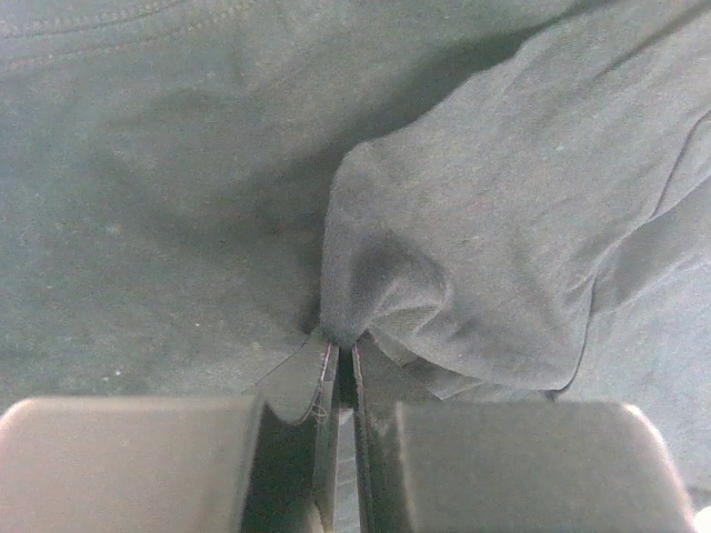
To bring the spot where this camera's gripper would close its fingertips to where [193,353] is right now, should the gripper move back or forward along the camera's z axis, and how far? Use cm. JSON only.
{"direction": "forward", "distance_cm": 3.5}

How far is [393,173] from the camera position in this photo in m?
0.156

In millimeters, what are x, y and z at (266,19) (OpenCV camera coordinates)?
(-23, -70, 121)

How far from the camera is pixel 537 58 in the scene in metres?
0.145

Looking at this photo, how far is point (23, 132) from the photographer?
12.2 centimetres

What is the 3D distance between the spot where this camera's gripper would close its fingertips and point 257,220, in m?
0.048

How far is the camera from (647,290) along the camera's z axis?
0.223m

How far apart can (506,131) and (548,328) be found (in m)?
0.114

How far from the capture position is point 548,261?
0.658 feet

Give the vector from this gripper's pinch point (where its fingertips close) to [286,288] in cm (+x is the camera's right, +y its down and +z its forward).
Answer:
(-2.3, -1.1, 2.8)

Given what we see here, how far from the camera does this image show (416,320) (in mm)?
197

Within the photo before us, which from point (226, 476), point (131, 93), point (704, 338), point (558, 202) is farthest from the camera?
point (704, 338)

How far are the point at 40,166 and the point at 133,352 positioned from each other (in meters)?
0.081

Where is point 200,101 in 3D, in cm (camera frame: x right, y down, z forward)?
(-4.3, -5.0, 12.8)

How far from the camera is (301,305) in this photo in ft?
0.604

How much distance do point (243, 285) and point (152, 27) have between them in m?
0.091

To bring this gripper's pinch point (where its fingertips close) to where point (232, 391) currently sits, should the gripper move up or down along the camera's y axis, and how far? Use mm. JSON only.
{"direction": "down", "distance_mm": 39}

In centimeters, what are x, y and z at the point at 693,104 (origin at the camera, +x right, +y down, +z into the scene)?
(13.5, -6.4, 16.7)

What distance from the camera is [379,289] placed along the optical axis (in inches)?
6.78

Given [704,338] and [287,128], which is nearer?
[287,128]

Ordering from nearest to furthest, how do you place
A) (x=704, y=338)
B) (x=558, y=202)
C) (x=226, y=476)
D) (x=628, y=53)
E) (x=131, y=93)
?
(x=226, y=476) < (x=131, y=93) < (x=628, y=53) < (x=558, y=202) < (x=704, y=338)

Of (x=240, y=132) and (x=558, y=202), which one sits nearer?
(x=240, y=132)

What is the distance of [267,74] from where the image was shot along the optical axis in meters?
0.129

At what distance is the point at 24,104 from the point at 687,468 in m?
0.541

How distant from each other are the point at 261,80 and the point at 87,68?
4.7 cm

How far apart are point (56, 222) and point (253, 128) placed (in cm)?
7.1

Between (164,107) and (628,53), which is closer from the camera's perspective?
(164,107)
